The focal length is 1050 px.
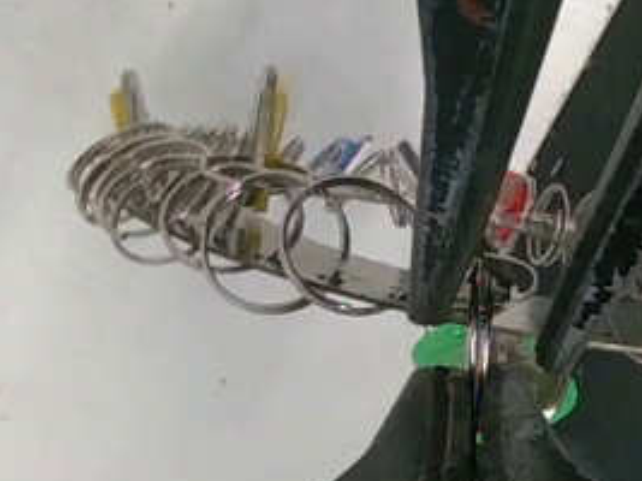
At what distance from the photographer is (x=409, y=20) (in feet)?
1.271

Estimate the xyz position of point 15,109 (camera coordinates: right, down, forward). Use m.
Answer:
(-0.107, -0.047, 0.396)

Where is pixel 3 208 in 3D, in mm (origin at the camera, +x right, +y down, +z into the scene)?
(-114, -12, 407)

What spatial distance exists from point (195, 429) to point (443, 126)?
1.107ft

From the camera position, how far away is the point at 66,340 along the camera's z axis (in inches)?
16.66

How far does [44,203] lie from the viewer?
1.333 ft

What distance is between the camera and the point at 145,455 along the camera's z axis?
438mm

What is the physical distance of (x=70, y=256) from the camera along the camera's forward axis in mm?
413

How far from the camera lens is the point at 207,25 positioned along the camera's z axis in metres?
0.387

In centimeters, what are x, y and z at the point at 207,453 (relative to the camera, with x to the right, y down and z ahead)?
(-4.4, 8.7, 43.8)

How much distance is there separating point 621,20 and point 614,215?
0.972 ft

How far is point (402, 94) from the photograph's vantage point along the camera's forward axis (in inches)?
15.58

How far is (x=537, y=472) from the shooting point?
9.8 centimetres

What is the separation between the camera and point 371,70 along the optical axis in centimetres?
39.2

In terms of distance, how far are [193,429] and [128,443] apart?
0.026 metres
